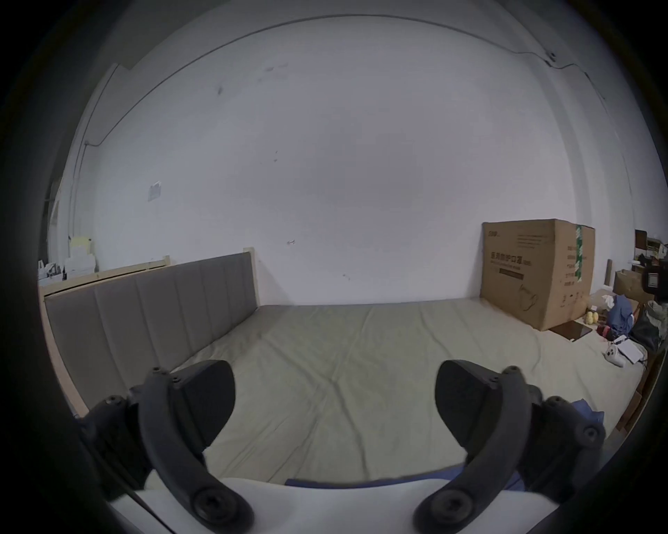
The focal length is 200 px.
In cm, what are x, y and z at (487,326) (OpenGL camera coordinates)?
(69.0, -26.5, -69.1)

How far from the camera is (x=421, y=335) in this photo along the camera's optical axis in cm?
71.8

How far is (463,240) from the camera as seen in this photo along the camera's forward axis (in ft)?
3.524

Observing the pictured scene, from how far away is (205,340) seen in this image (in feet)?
2.238

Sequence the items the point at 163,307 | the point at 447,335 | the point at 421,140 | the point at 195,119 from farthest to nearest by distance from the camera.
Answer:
the point at 195,119 > the point at 421,140 > the point at 447,335 > the point at 163,307

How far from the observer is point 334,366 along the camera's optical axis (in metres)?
0.572

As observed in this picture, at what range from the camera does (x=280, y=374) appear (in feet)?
1.747

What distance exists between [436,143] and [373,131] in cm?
40.9

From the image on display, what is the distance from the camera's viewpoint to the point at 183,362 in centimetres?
53.7

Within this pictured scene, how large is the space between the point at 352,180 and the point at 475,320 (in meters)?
1.004

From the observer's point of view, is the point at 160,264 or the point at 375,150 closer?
the point at 375,150

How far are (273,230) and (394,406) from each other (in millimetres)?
1109

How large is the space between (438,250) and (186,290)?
1.310 meters

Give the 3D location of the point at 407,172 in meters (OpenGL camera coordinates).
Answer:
(0.440, 0.571, -1.044)

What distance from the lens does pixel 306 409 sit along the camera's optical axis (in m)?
0.396

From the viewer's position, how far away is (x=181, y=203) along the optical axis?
3.984ft

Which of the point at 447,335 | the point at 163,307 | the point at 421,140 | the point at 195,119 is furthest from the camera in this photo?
the point at 195,119

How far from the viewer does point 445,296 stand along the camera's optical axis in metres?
1.139

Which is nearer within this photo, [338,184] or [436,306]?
[436,306]

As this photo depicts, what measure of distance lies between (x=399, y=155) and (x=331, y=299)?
98.3 cm

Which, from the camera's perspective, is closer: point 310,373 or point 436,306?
point 310,373

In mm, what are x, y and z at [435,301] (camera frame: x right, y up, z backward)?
(618, -206, -1103)

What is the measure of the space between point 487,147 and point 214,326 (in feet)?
6.413
